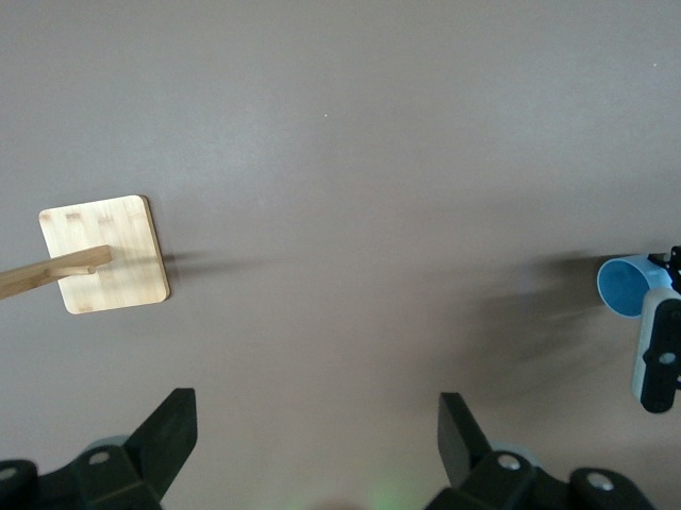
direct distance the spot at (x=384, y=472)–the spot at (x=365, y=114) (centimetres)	55.6
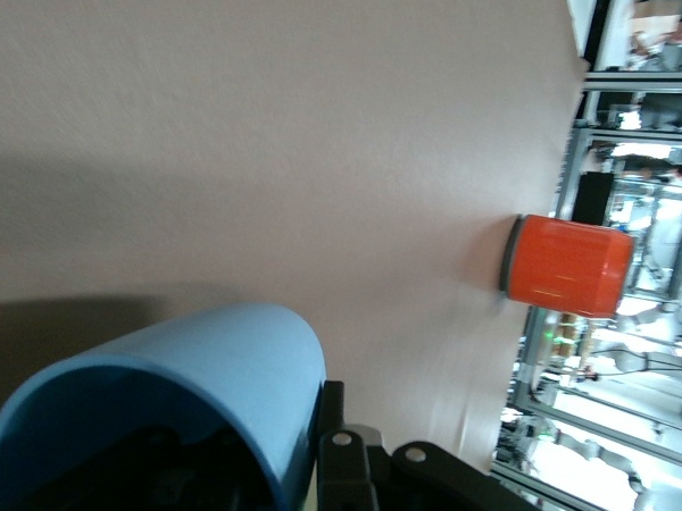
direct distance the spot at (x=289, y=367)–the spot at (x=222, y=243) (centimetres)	12.1
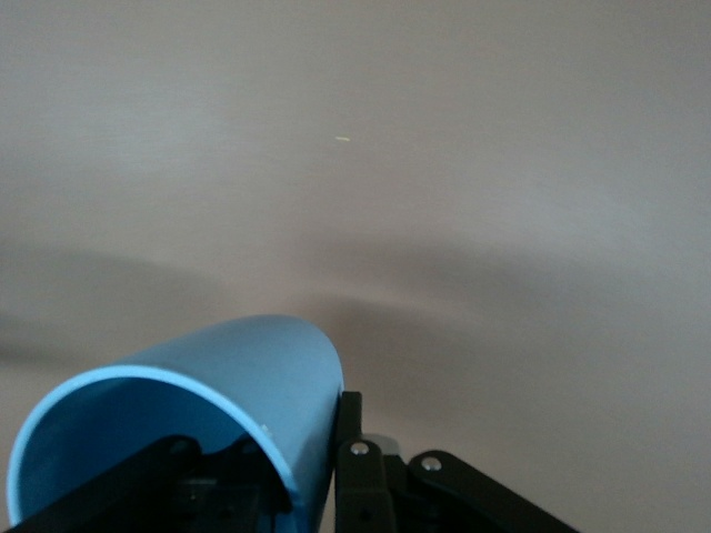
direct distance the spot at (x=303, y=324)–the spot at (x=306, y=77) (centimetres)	17.2
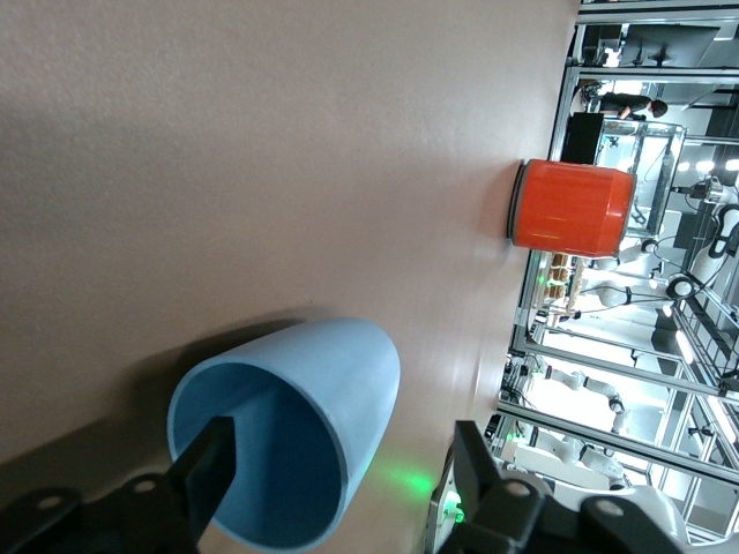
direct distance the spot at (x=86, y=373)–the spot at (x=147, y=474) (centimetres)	4.5
